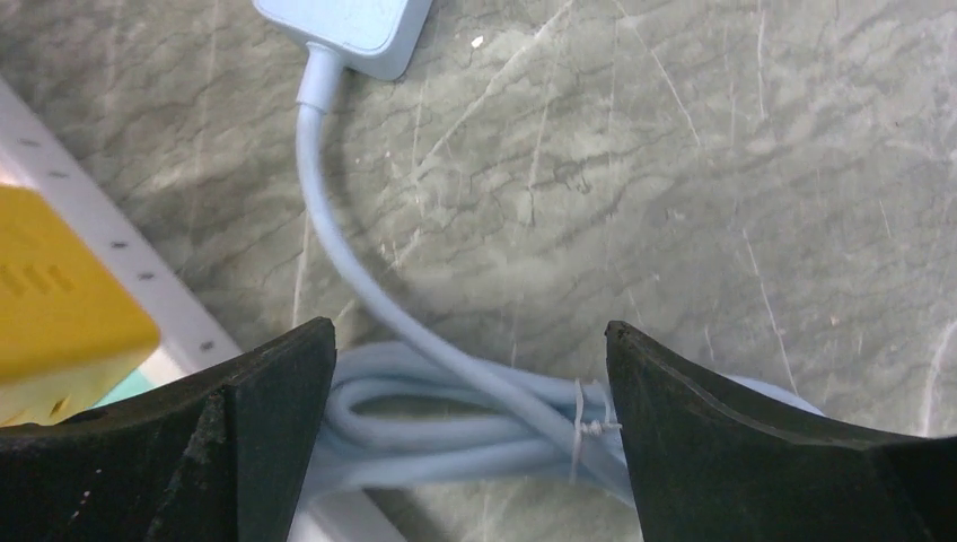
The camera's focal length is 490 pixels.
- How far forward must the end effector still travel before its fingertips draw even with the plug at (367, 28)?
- 6.1 cm
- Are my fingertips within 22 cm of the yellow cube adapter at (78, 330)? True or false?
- true
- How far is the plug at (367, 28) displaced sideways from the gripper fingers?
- left: 2.9 cm
